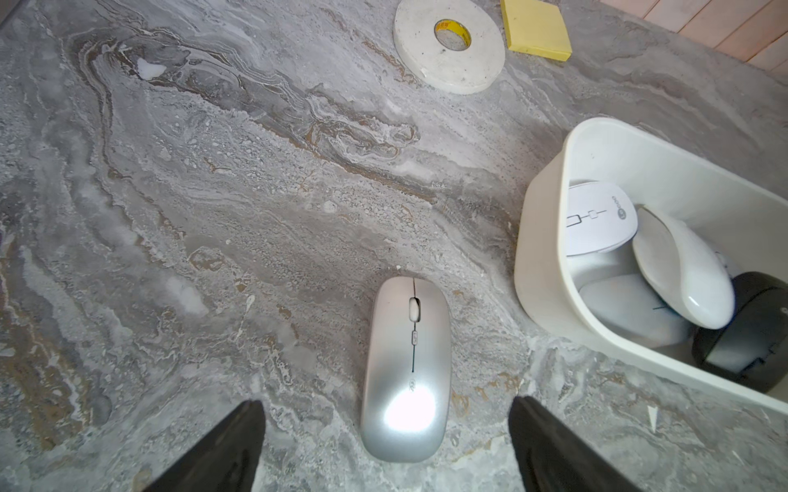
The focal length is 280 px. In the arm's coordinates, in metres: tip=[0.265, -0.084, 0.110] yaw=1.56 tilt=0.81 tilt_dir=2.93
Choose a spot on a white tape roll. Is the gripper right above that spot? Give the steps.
White tape roll: at (417, 51)
Where the gripper would land: (361, 382)
Offset right in the image: about 0.049 m
Offset up in the image: about 0.278 m
Image right, in the arm's axes = (cos(yaw), sin(yaw)) = (cos(1.56), sin(1.56)) = (0.011, 1.000)
Image up, in the arm's axes = (-sin(yaw), cos(yaw)) = (-1.000, 0.011)
Move = offset right * image right + offset up * image up = 0.049 * (0.011, 1.000) + 0.278 * (-1.000, 0.011) = (-0.277, 0.052) m
Target = tip + move = (0.265, -0.084) + (-0.277, 0.052) = (-0.012, -0.032) m
Distance to move = sqrt((-0.277)^2 + 0.052^2) = 0.282 m
Lined up (within 0.02 m)? 0.282 >= 0.02, so no
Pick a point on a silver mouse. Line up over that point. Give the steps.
Silver mouse: at (407, 366)
Where the gripper would land: (361, 382)
Offset right in the image: about 0.027 m
Offset up in the image: about 0.008 m
Image right, in the arm's axes = (cos(yaw), sin(yaw)) = (cos(1.56), sin(1.56)) = (0.011, 1.000)
Image up, in the arm's axes = (-sin(yaw), cos(yaw)) = (-1.000, 0.011)
Move = offset right * image right + offset up * image up = 0.027 * (0.011, 1.000) + 0.008 * (-1.000, 0.011) = (-0.008, 0.027) m
Target = tip + move = (0.265, -0.084) + (-0.008, 0.027) = (0.257, -0.057) m
Distance to move = sqrt((-0.008)^2 + 0.027^2) = 0.028 m
Lined up before the move (within 0.02 m)? 0.028 >= 0.02, so no
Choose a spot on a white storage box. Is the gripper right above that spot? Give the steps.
White storage box: at (542, 255)
Where the gripper would land: (361, 382)
Offset right in the image: about 0.119 m
Offset up in the image: about 0.074 m
Image right, in the arm's axes = (cos(yaw), sin(yaw)) = (cos(1.56), sin(1.56)) = (0.011, 1.000)
Image up, in the arm's axes = (-sin(yaw), cos(yaw)) = (-1.000, 0.011)
Move = offset right * image right + offset up * image up = 0.119 * (0.011, 1.000) + 0.074 * (-1.000, 0.011) = (-0.073, 0.120) m
Target = tip + move = (0.265, -0.084) + (-0.073, 0.120) = (0.192, 0.036) m
Distance to move = sqrt((-0.073)^2 + 0.120^2) = 0.140 m
Lined up (within 0.02 m)? 0.140 >= 0.02, so no
